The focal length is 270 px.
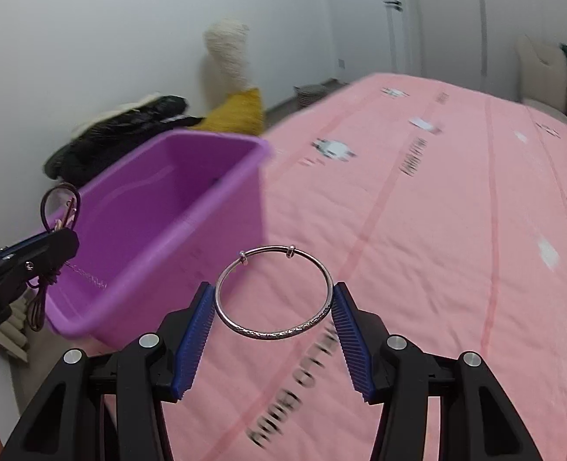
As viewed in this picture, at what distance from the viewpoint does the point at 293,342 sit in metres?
0.34

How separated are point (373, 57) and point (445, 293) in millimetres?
2870

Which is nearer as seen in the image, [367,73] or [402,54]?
[402,54]

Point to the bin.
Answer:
[166,227]

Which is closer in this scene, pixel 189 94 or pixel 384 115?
pixel 384 115

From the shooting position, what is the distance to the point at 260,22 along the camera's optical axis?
1739 millimetres

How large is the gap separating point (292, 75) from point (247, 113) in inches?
43.10

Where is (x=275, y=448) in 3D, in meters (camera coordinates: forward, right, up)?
(0.235, -0.006, -0.251)

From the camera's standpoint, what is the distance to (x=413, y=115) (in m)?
0.79

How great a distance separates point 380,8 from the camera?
1858 millimetres

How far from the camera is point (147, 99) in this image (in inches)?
43.73

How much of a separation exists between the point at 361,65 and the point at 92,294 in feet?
10.23

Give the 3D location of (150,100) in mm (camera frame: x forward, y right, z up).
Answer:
(1103, -654, 649)

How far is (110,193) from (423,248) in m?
0.54

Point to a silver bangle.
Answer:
(273,328)

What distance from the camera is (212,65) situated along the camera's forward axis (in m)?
1.61

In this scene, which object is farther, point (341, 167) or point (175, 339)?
point (341, 167)

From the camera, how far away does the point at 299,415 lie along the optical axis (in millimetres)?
264

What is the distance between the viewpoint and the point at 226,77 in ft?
4.86
